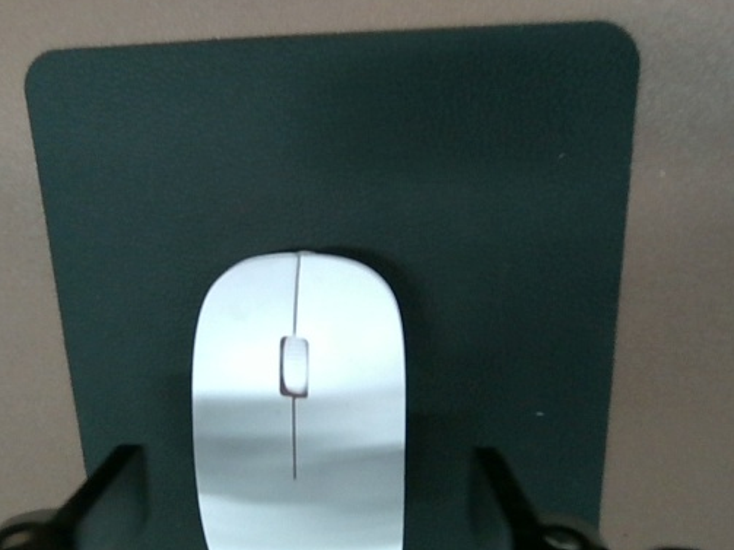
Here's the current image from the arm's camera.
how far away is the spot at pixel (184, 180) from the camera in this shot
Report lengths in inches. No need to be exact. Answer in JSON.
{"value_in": 6}

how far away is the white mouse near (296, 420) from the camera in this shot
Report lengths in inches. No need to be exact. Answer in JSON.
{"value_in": 6}

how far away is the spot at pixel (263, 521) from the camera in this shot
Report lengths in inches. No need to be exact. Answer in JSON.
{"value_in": 6}

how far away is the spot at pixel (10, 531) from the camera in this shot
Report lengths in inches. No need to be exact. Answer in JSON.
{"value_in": 4}

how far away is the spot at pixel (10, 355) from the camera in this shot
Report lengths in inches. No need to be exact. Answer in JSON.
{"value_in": 7}

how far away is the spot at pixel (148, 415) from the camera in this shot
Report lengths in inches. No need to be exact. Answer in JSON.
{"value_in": 7}

